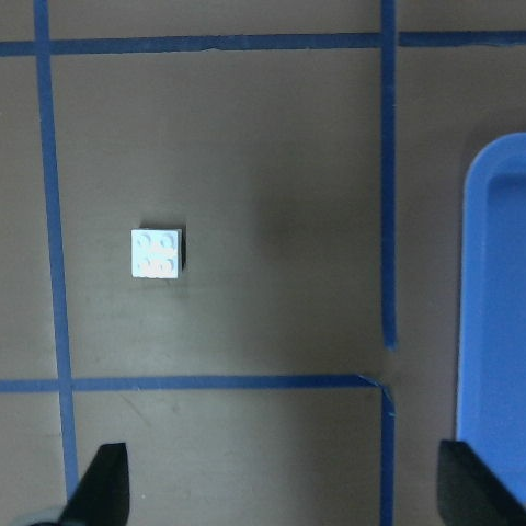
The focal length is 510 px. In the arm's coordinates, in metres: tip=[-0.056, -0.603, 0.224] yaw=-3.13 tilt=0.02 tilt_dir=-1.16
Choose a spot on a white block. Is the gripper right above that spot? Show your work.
White block: at (157, 258)
Where the gripper would land: (267, 314)
Offset right in the picture ≈ -0.075 m
Offset up in the picture ≈ 0.046 m
Picture right, in the arm's axes = (cos(yaw), sin(yaw)) = (cos(-3.13), sin(-3.13)) = (-1.000, -0.012)
Picture up, in the arm's axes = (-sin(yaw), cos(yaw)) = (0.012, -1.000)
Move = offset right × picture right + offset up × picture up = -0.075 × (-1.000, -0.012) + 0.046 × (0.012, -1.000) = (0.076, -0.045) m
Goal = tip + move = (-0.056, -0.603) + (0.076, -0.045) = (0.020, -0.648) m
Distance to move = √(0.076² + (-0.045)²) = 0.088 m
Lined up (within 0.02 m)? 0.088 ≥ 0.02, so no
